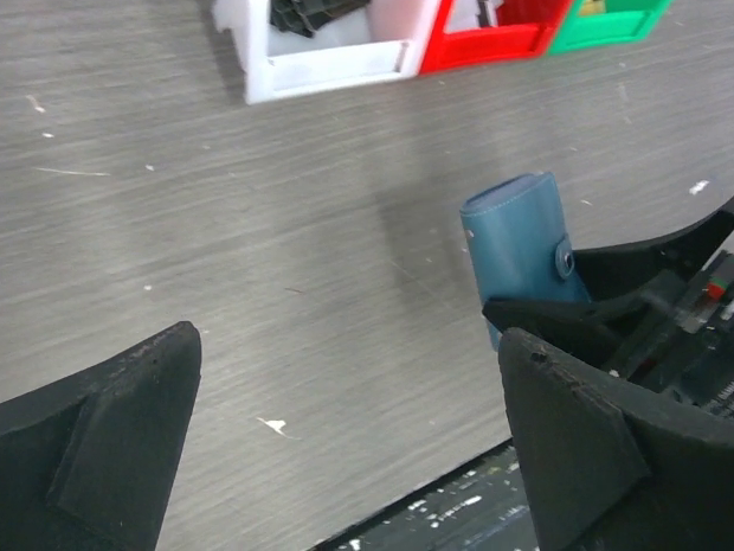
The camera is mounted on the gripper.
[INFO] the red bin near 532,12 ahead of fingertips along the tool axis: 31.3cm
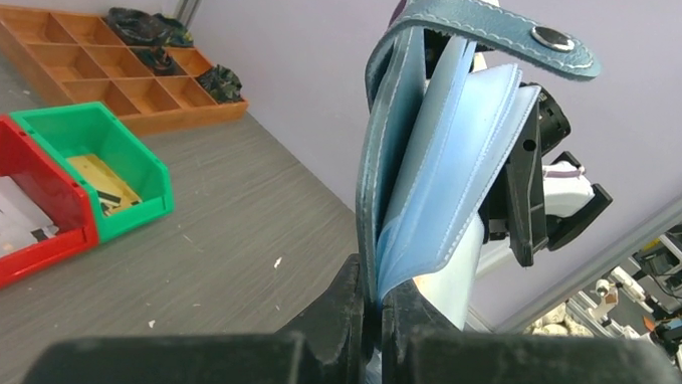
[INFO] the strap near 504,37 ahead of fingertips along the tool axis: 1.0cm
